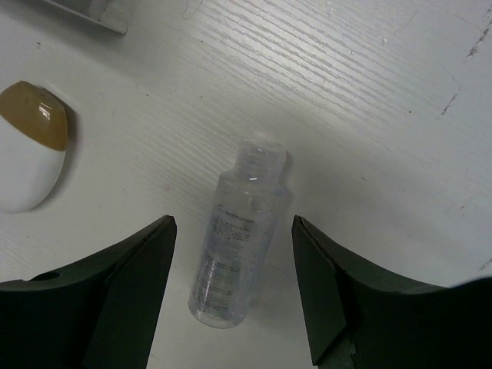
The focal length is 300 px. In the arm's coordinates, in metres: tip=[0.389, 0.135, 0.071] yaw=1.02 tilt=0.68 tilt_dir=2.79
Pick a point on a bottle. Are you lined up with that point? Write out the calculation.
Bottle: pixel (250, 194)
Going straight down, the gripper lands at: (240, 211)
Error right in the picture ≈ 0.005 m
Error up in the picture ≈ 0.009 m
Picture right, in the arm's axes = (cos(yaw), sin(yaw)) = (cos(1.02), sin(1.02)) = (0.523, 0.852)
Picture up, in the arm's axes = (-sin(yaw), cos(yaw)) = (-0.852, 0.523)
Move = error right × picture right + error up × picture up = 0.005 × (0.523, 0.852) + 0.009 × (-0.852, 0.523) = (-0.005, 0.009) m
Goal = tip + move = (0.389, 0.135) + (-0.005, 0.009) = (0.384, 0.144) m
Length of the move = √((-0.005)² + 0.009²) = 0.010 m
Lined up (within 0.02 m)? 0.010 < 0.02, so yes
